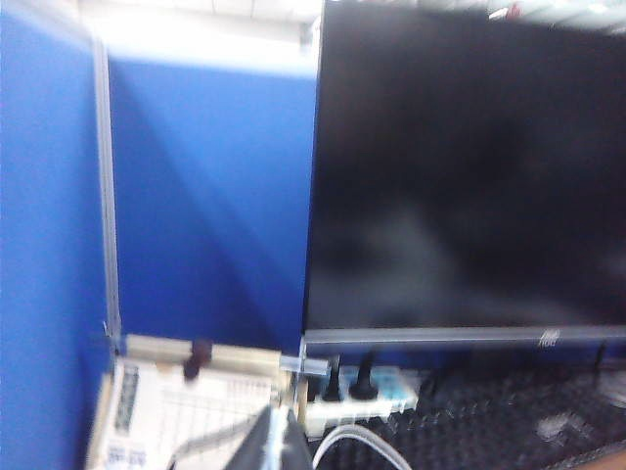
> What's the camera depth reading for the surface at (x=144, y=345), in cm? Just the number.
45.0
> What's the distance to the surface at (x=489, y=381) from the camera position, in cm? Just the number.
60.4
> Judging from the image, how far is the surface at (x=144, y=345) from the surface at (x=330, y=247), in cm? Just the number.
21.4
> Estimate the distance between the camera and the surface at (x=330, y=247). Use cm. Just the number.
47.7
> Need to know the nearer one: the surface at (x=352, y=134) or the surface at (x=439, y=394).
surface at (x=352, y=134)
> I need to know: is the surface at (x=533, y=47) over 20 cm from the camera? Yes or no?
Yes
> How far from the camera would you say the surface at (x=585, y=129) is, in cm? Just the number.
48.6
